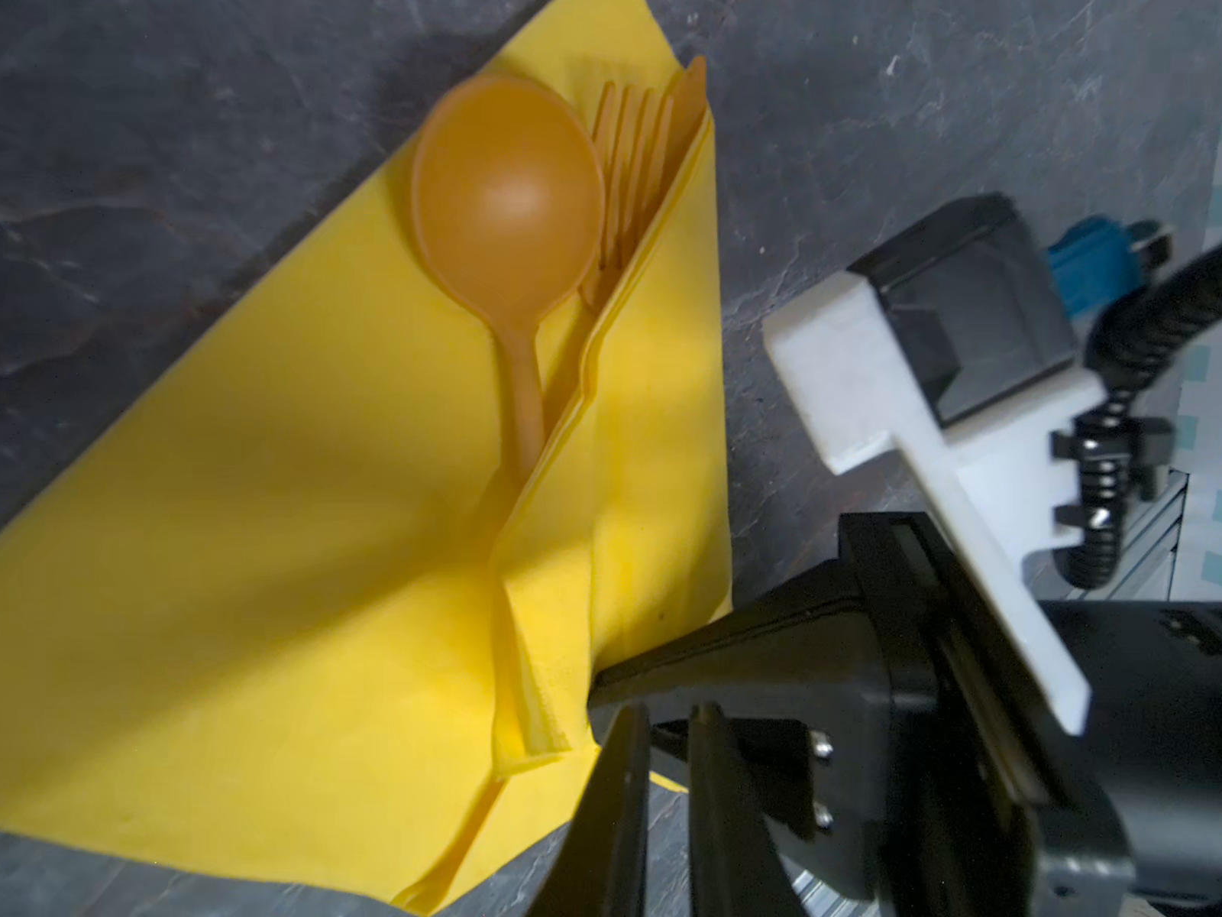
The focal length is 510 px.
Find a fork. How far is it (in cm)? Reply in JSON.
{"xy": [631, 134], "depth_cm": 12.4}
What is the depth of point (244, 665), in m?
0.104
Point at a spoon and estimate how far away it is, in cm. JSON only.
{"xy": [506, 189], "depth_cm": 10.4}
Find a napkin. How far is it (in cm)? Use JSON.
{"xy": [281, 556], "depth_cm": 10.4}
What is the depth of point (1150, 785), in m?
0.099
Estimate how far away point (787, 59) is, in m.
0.152
